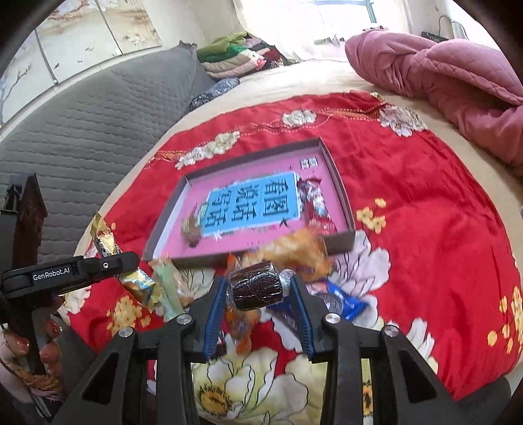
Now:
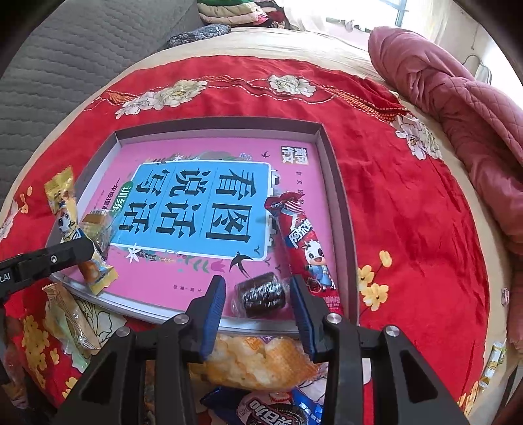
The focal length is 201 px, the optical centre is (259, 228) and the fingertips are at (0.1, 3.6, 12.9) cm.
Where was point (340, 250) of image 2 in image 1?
[343, 205]
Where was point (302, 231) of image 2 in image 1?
[320, 199]
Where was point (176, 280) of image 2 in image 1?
[248, 240]
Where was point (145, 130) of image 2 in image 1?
[205, 172]
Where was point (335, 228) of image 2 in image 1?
[339, 194]
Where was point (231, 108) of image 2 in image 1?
[261, 145]
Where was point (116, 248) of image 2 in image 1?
[204, 236]
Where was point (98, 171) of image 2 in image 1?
[178, 202]
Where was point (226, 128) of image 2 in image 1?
[260, 158]
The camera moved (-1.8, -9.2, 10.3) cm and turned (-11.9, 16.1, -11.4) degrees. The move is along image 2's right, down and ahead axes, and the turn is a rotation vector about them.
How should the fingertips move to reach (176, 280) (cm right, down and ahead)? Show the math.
Match in image 1: (248, 240)
Lens distortion: small
Corrected for the turn = (248, 240) rotated by (11.9, -16.1, 11.4) degrees = (191, 189)
Disparity in y = 189 - 280 = -91 px
Pixels from centre = 189 - 228 = -39 px
Depth = (focal length * move down - pixels from centre * move ahead) / disparity = (201 * (-9.2) - (-39) * 10.3) / (-91) = (-1849.2 - (-401.7)) / (-91) = -1447.5 / (-91) = 15.9 cm
Right of the camera ≈ -7.1 cm
Down from the camera ≈ 4.5 cm
Offset = (right, down, depth) - fingertips = (-7.1, 4.5, 15.9) - (0.1, 3.6, 12.9) = (-7.2, 0.9, 3.0) cm
Is that point where the fingertips would close? no
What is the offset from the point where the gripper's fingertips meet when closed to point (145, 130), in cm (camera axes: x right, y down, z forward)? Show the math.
Match in image 1: (205, 172)
Lens distortion: too large to triangulate
Estimated depth ≈ 22.8 cm
Right of the camera ≈ -16.2 cm
Down from the camera ≈ -14.1 cm
Offset = (right, down, depth) - fingertips = (-16.2, -14.1, 22.8) - (0.1, 3.6, 12.9) = (-16.3, -17.7, 9.9) cm
Is that point where the fingertips would close? no
